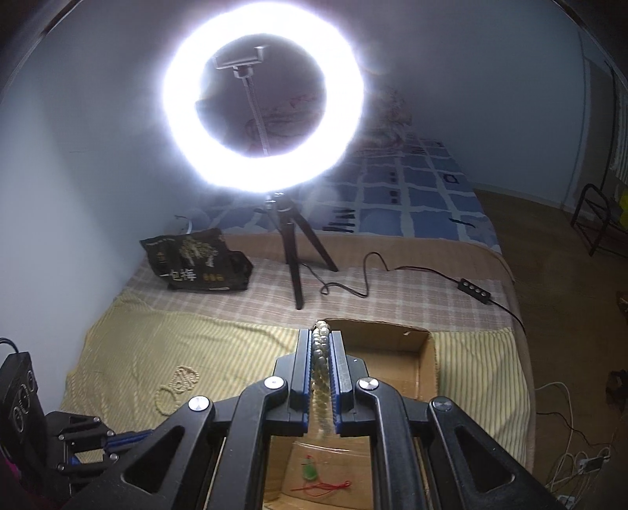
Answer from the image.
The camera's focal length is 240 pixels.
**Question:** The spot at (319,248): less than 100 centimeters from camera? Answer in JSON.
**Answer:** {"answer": true}

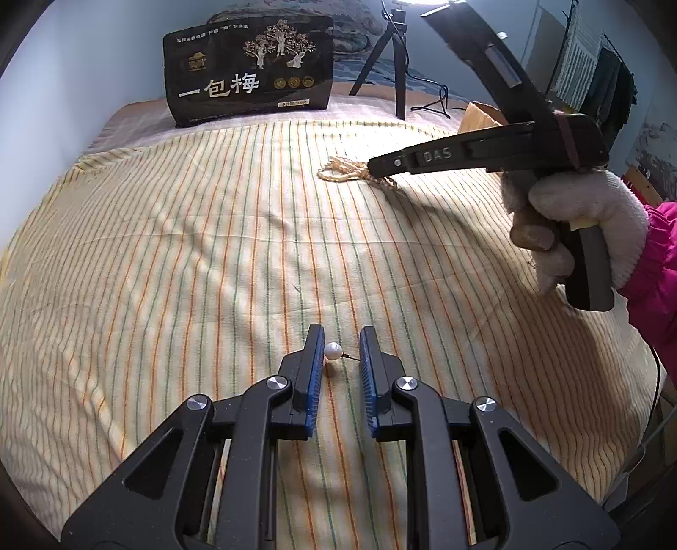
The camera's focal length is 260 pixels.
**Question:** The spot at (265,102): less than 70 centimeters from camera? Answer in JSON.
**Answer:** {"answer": true}

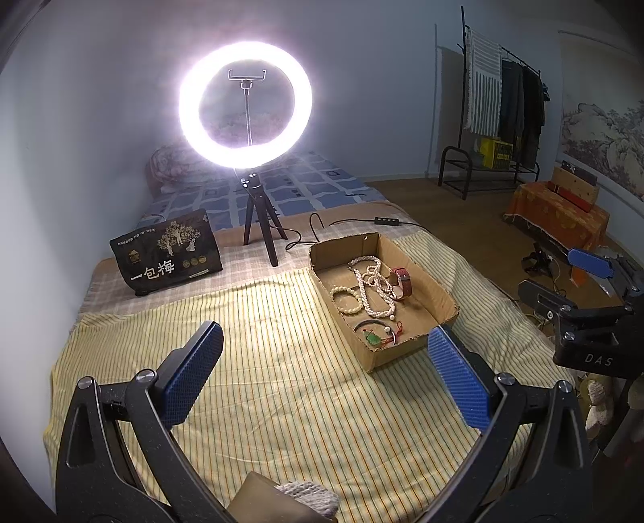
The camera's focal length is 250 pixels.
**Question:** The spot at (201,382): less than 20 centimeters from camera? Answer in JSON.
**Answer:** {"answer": true}

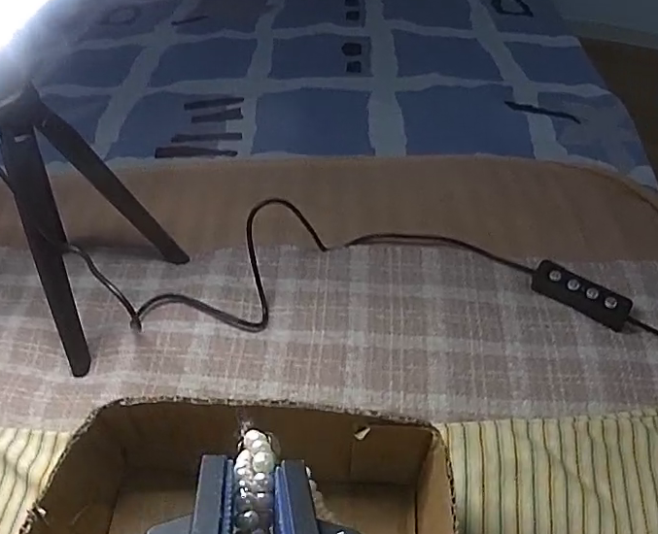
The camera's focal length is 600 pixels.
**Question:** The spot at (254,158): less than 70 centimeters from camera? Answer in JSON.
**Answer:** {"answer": true}

